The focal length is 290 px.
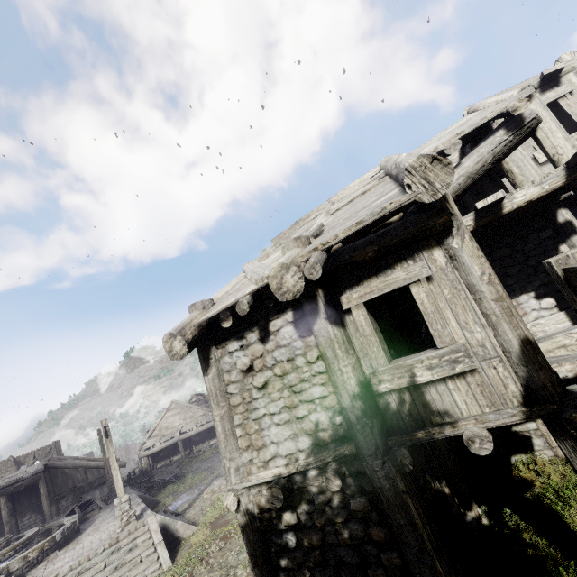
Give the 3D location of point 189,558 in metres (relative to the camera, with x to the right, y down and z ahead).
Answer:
(-3.79, 10.38, 11.09)

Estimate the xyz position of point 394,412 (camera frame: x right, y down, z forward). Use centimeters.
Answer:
(152, 178, 414)

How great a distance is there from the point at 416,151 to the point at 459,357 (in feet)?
20.3

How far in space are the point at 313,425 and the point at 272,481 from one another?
4.13ft

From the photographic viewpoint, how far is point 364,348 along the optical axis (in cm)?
443

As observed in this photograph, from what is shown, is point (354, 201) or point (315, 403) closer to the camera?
point (315, 403)

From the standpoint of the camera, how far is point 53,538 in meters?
13.6

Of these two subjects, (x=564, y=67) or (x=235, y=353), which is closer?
(x=235, y=353)

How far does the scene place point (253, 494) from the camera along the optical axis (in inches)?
196

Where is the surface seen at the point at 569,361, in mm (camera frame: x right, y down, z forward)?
(4206, 1087, 4320)

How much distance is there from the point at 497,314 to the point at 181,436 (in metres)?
36.1

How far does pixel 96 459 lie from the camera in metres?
30.8

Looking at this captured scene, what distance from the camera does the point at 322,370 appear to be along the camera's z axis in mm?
4590

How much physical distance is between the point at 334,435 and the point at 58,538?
17.9 metres

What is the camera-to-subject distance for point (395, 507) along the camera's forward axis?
380 cm

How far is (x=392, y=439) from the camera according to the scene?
4.02 meters

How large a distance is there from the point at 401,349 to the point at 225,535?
10875 millimetres

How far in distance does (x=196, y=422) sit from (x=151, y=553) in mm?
23255

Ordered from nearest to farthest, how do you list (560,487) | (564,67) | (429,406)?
(429,406) → (560,487) → (564,67)

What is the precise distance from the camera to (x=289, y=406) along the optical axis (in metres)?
4.83

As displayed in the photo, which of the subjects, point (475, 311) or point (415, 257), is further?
point (415, 257)

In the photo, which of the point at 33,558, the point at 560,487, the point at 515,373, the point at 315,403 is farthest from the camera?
the point at 33,558

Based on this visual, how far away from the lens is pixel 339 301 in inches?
185
